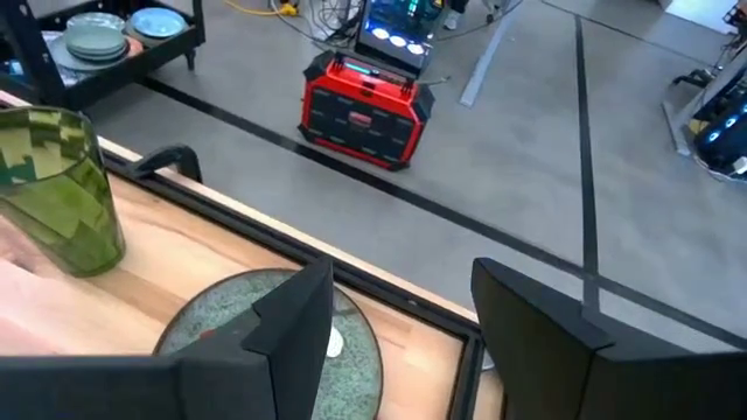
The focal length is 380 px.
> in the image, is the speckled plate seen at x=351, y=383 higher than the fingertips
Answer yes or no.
No
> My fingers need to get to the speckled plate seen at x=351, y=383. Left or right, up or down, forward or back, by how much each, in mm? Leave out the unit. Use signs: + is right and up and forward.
(-31, -235, 193)
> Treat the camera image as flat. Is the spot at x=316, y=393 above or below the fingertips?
Below
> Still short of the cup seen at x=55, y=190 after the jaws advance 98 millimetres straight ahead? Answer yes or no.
Yes
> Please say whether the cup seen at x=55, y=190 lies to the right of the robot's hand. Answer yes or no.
No
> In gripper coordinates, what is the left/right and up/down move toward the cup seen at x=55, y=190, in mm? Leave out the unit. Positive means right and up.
(-255, -32)
